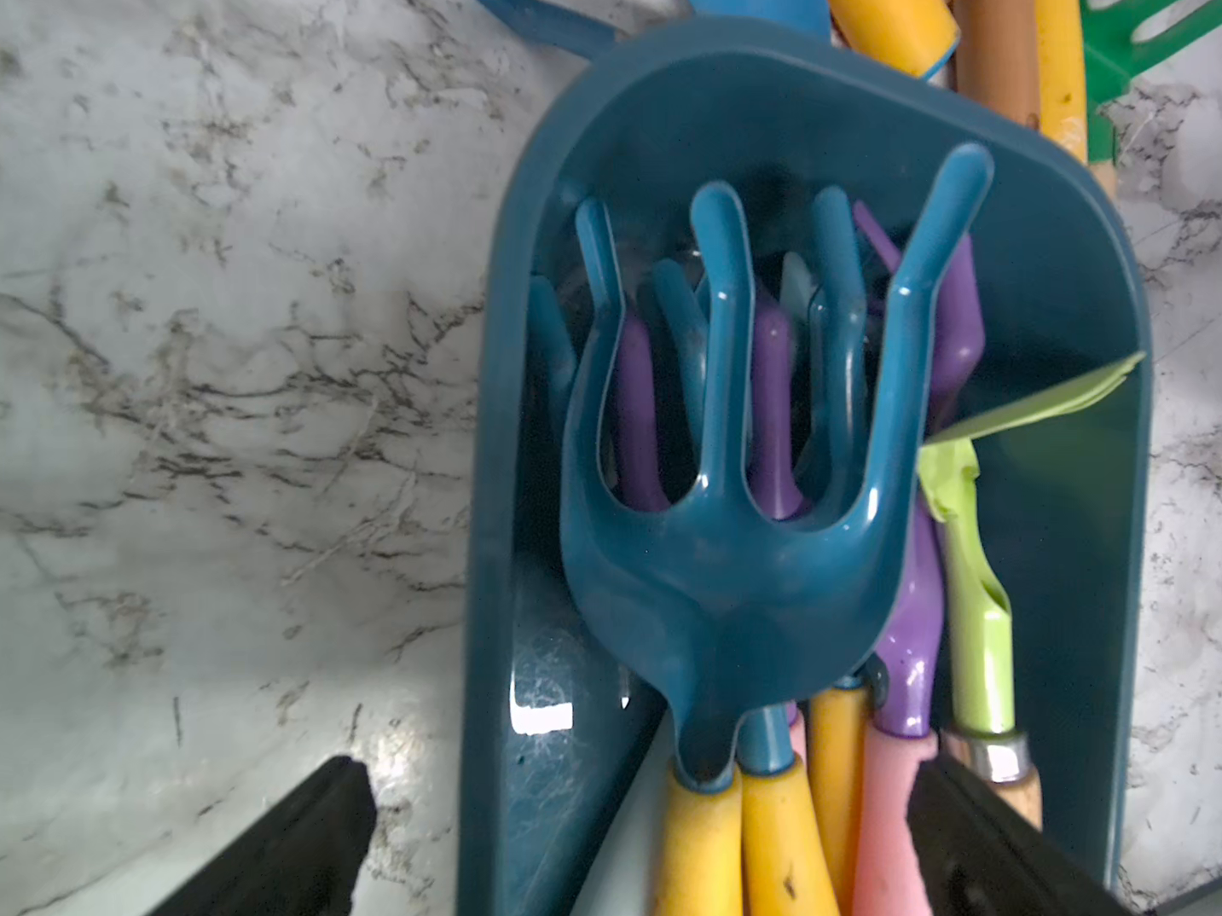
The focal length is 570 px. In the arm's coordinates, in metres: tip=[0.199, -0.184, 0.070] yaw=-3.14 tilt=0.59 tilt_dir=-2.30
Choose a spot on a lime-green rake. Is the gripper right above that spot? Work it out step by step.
Lime-green rake: pixel (977, 647)
Going straight down, the gripper lands at: (544, 664)
Error right in the image: about 0.089 m
Error up in the image: about 0.008 m
Image right, in the arm's axes = (cos(yaw), sin(yaw)) = (cos(-3.14), sin(-3.14)) = (-1.000, -0.002)
Image up, in the arm's axes = (-sin(yaw), cos(yaw)) = (0.002, -1.000)
Move = error right * image right + error up * image up = 0.089 * (-1.000, -0.002) + 0.008 * (0.002, -1.000) = (-0.089, -0.008) m
Target = tip + move = (0.199, -0.184) + (-0.089, -0.008) = (0.110, -0.192) m
Length of the move = sqrt((-0.089)^2 + (-0.008)^2) = 0.089 m
Lined up (within 0.02 m)? 0.089 >= 0.02, so no
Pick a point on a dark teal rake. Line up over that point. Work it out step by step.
Dark teal rake: pixel (726, 558)
Going straight down, the gripper lands at: (544, 664)
Error right in the image: about 0.026 m
Error up in the image: about 0.031 m
Image right, in the arm's axes = (cos(yaw), sin(yaw)) = (cos(-3.14), sin(-3.14)) = (-1.000, -0.002)
Image up, in the arm's axes = (-sin(yaw), cos(yaw)) = (0.002, -1.000)
Move = error right * image right + error up * image up = 0.026 * (-1.000, -0.002) + 0.031 * (0.002, -1.000) = (-0.026, -0.031) m
Target = tip + move = (0.199, -0.184) + (-0.026, -0.031) = (0.173, -0.215) m
Length of the move = sqrt((-0.026)^2 + (-0.031)^2) = 0.040 m
Already lined up (within 0.02 m)? 0.040 >= 0.02, so no
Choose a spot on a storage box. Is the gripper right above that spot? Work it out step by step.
Storage box: pixel (768, 89)
Going straight down, the gripper lands at: (544, 664)
Error right in the image: about 0.028 m
Error up in the image: about 0.113 m
Image right, in the arm's axes = (cos(yaw), sin(yaw)) = (cos(-3.14), sin(-3.14)) = (-1.000, -0.002)
Image up, in the arm's axes = (-sin(yaw), cos(yaw)) = (0.002, -1.000)
Move = error right * image right + error up * image up = 0.028 * (-1.000, -0.002) + 0.113 * (0.002, -1.000) = (-0.028, -0.113) m
Target = tip + move = (0.199, -0.184) + (-0.028, -0.113) = (0.171, -0.297) m
Length of the move = sqrt((-0.028)^2 + (-0.113)^2) = 0.116 m
Lined up (within 0.02 m)? 0.116 >= 0.02, so no
